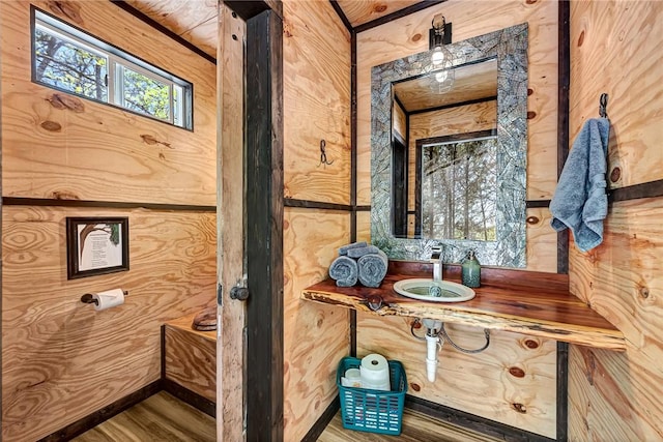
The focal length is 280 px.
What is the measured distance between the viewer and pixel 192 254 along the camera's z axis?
7.12 ft

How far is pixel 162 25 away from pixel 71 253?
163 cm

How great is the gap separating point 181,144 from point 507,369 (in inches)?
100

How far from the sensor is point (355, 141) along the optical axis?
1.81m

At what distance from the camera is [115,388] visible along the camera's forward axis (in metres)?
1.73

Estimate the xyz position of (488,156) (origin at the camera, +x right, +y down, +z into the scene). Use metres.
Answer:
(0.84, -0.34, 1.49)

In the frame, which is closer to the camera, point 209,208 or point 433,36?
point 433,36

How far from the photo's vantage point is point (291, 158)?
4.13 ft

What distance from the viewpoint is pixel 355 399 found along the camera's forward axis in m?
1.53

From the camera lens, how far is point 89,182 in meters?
1.60

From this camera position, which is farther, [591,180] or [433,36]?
[433,36]

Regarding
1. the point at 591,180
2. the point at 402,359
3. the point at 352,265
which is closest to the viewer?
the point at 591,180

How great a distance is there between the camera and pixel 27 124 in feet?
4.55

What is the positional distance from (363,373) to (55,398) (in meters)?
1.66

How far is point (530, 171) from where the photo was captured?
141cm

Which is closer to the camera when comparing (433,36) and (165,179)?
(433,36)

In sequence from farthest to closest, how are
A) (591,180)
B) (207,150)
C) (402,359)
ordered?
1. (207,150)
2. (402,359)
3. (591,180)

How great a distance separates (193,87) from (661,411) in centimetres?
290

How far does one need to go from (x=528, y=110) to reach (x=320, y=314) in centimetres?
150

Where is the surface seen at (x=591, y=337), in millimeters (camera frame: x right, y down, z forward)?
(859, 387, 921)

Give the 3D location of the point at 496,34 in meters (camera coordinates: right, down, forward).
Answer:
(0.86, -0.97, 1.45)

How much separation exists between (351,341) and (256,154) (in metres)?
1.33

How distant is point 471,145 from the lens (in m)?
1.53
